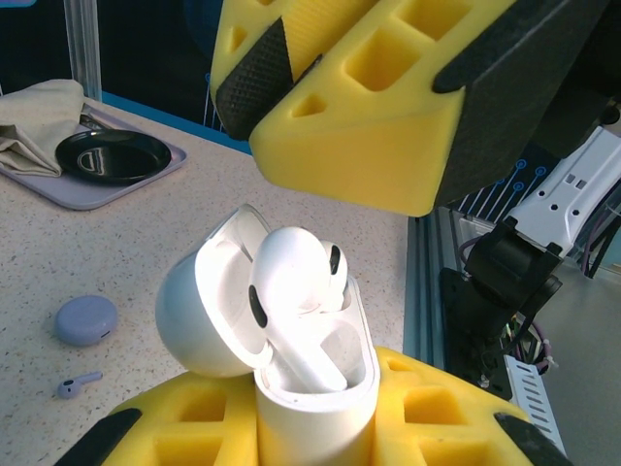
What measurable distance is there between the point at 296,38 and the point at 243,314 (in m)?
0.059

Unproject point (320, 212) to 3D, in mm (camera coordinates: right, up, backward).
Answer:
(16, 33, -609)

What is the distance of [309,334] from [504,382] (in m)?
0.429

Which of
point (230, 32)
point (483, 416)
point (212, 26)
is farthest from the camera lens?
point (212, 26)

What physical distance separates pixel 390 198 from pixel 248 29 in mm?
46

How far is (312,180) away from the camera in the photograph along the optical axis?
7.7cm

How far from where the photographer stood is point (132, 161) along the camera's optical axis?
547mm

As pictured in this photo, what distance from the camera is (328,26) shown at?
0.276 ft

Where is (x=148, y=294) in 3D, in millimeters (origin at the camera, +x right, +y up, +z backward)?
(-169, -65, -393)

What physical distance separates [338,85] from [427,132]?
0.018 m

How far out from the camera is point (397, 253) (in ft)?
1.866

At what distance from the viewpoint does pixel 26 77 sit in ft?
2.127

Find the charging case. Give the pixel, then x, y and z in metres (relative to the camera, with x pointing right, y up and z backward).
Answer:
(320, 409), at (0.002, -0.026, -0.056)

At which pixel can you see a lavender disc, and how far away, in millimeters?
(85, 321), 327 millimeters

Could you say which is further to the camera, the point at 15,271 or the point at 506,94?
the point at 15,271

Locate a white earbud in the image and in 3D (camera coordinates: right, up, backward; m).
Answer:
(296, 285), at (-0.003, -0.010, -0.071)

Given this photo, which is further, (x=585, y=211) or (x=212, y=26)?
(x=212, y=26)

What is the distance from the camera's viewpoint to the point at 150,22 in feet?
2.257

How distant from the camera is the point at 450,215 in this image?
0.719 m

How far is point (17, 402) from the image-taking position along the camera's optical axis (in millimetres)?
282
